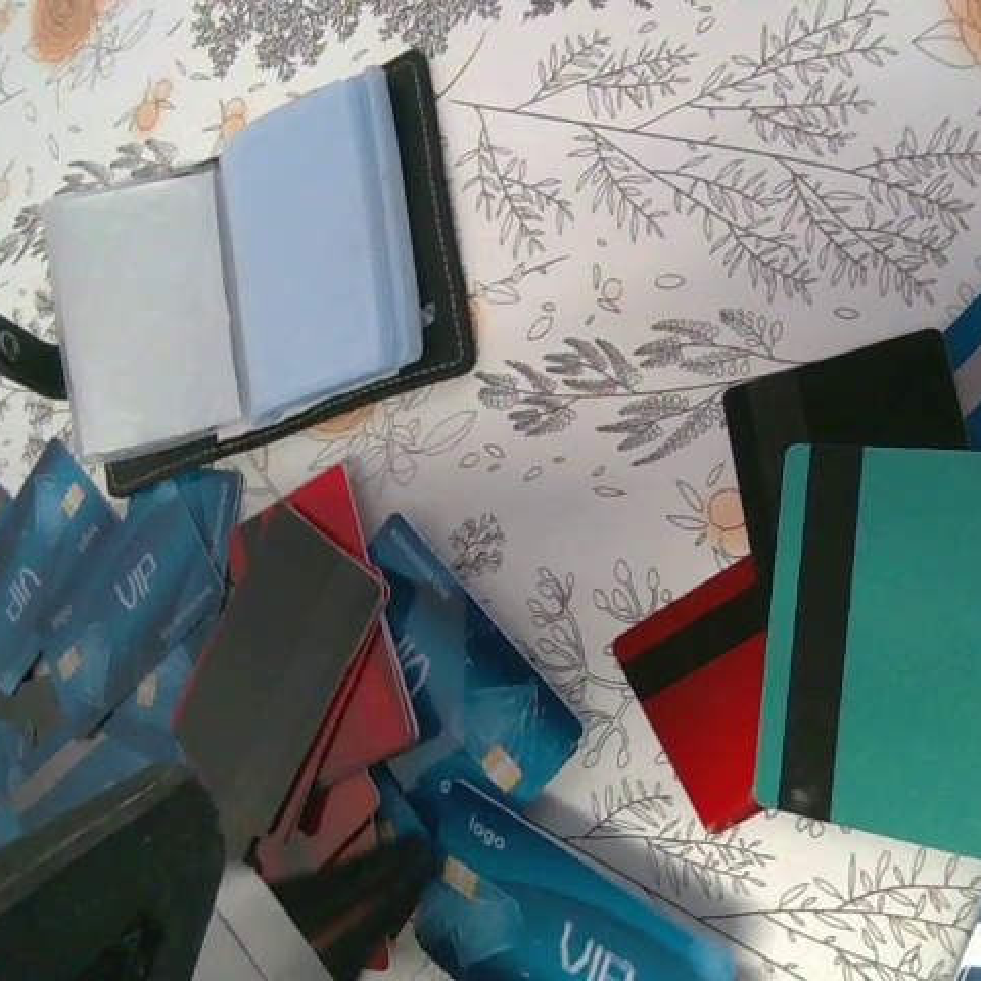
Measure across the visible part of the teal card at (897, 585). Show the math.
True size ≈ 8.4 cm
Edge pixels: (877, 832), (909, 451)
Apparent size = √((909 − 877)² + (832 − 451)²) = 382 px
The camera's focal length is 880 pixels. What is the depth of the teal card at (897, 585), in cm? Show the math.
Depth = focal length × true size ÷ apparent size = 880 × 8.4 ÷ 382 = 19.4 cm
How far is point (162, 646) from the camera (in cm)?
29.1
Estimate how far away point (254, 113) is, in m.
0.299
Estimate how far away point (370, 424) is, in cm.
26.7
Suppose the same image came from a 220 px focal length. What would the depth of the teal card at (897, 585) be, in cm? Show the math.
Depth = focal length × true size ÷ apparent size = 220 × 8.4 ÷ 382 = 4.8 cm
